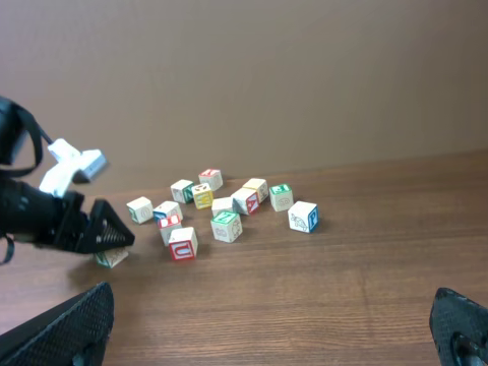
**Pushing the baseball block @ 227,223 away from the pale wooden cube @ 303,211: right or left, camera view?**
left

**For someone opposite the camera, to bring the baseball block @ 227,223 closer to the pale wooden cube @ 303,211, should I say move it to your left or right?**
left

